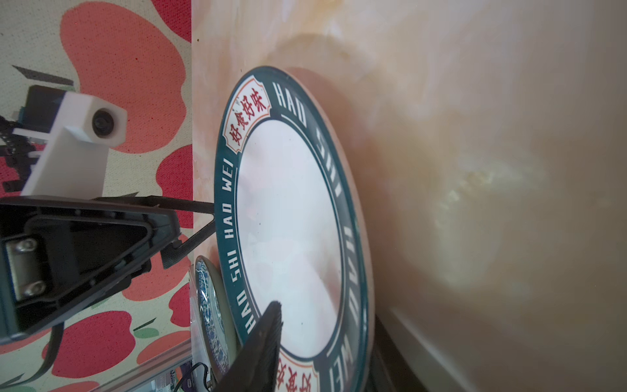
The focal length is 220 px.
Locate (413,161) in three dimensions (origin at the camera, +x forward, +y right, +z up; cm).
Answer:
(7.4, 3.3, 0.8)

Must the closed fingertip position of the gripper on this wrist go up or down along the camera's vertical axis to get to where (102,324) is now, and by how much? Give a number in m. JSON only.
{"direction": "down", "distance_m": 0.222}

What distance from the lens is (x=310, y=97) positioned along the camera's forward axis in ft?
0.278

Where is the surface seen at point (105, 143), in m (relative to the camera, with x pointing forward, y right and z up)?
(0.173, -0.167, 0.033)

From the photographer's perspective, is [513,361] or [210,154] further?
[210,154]

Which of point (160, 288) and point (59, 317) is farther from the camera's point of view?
point (160, 288)

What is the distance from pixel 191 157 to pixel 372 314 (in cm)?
44.1

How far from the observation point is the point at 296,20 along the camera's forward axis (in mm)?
114

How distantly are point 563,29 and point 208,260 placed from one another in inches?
12.38

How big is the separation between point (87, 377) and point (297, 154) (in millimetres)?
764

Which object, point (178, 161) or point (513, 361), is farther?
point (178, 161)

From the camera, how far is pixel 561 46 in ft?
0.152

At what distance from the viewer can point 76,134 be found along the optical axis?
15.6 centimetres

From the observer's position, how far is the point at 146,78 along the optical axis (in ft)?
1.080

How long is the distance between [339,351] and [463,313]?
0.175 ft

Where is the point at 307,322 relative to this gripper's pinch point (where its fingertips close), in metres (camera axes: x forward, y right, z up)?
(0.027, -0.004, -0.020)

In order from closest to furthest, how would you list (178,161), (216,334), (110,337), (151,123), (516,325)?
1. (516,325)
2. (216,334)
3. (151,123)
4. (178,161)
5. (110,337)

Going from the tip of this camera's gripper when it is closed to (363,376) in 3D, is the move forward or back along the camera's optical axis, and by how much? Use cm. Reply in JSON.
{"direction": "back", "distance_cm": 2.1}

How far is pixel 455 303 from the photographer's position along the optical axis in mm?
69

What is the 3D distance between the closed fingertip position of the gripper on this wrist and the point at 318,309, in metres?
0.021

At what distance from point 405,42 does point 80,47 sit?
0.407 meters

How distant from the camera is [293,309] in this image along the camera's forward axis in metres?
0.134

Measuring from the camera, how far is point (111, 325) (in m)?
0.479

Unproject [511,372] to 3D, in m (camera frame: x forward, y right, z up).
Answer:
(0.060, 0.053, -0.047)

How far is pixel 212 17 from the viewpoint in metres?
0.212

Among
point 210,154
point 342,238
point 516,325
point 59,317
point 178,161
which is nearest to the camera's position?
point 516,325

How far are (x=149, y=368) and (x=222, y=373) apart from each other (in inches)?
19.67
